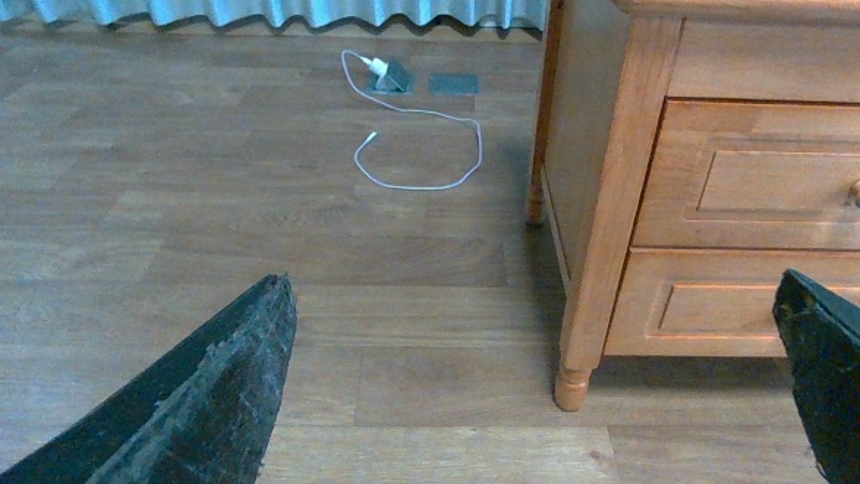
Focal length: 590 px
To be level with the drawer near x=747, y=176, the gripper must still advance 34.3 centimetres.
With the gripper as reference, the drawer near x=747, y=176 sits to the right.
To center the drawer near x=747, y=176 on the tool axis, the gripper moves 22.4 centimetres to the right and 16.9 centimetres down.
